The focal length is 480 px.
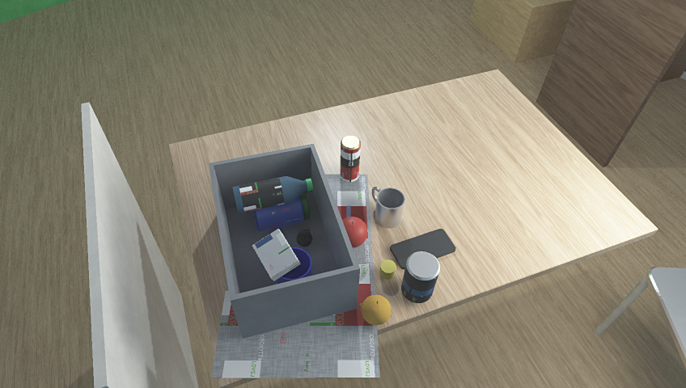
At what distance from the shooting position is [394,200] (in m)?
1.261

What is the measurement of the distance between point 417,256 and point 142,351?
2.160 feet

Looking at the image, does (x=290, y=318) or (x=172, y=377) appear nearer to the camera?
(x=290, y=318)

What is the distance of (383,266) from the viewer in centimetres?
113.5

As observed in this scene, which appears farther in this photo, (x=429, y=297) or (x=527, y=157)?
(x=527, y=157)

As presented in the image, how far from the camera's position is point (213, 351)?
1.022 meters

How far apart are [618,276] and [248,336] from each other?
1.810 meters

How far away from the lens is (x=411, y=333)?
6.386 ft

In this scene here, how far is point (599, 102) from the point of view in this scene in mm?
2486

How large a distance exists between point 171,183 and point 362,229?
1.596 metres

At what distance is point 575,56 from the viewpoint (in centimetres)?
255.8

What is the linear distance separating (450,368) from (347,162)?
103.5 cm

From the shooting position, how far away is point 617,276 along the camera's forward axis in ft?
7.030

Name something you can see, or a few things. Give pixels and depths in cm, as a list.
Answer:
- mug (388,200): 126.6 cm
- cylinder (387,269): 112.9 cm
- bottle (269,192): 112.0 cm
- box (276,255): 100.8 cm

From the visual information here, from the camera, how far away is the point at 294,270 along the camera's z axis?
1.131 meters

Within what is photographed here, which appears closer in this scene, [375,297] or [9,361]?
[375,297]

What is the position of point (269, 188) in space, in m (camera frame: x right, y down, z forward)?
(-0.171, -0.012, 1.122)

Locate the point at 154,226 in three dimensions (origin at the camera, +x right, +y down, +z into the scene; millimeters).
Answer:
(-891, 155, 2273)
